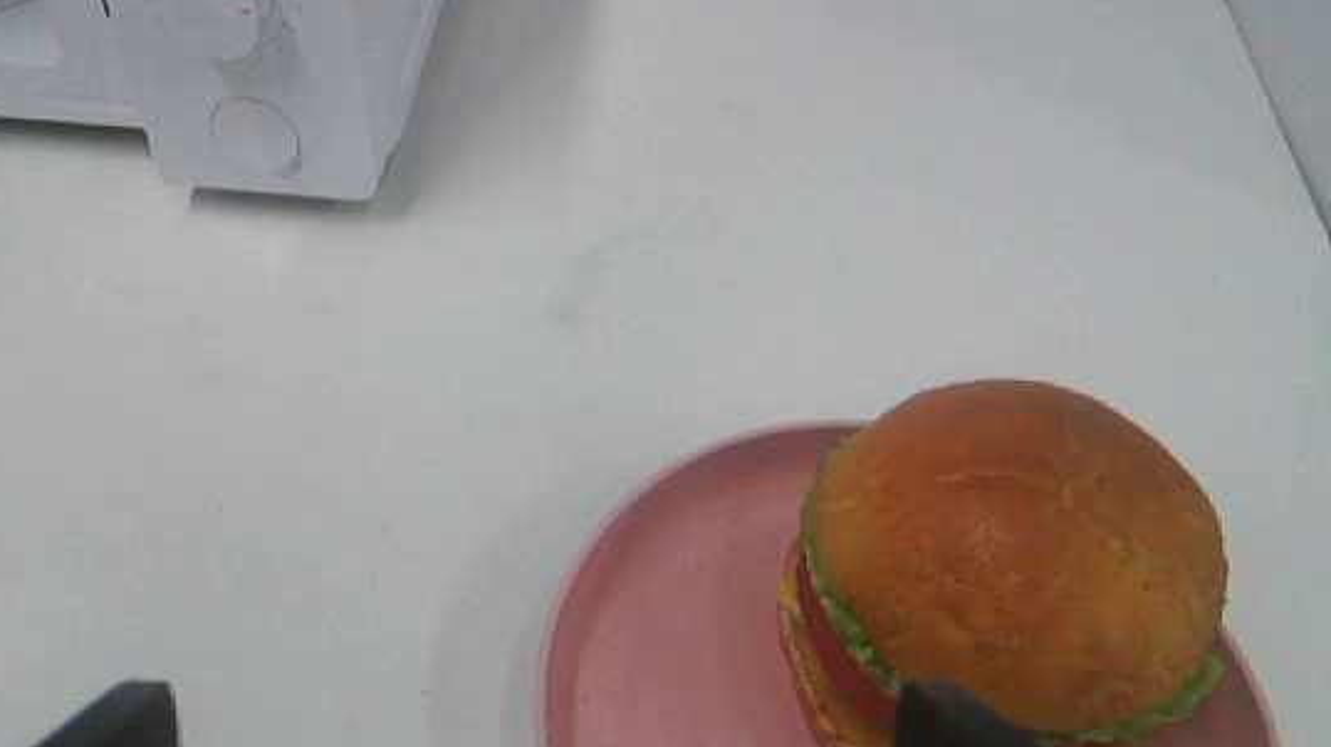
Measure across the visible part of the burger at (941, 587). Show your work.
Physical size ≈ 11.7 cm
Edges: (780, 598), (1227, 568)
Size in the image = √((1227 − 780)² + (598 − 568)²) = 448 px
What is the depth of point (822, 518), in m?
0.314
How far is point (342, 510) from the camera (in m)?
0.438
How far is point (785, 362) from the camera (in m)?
0.483
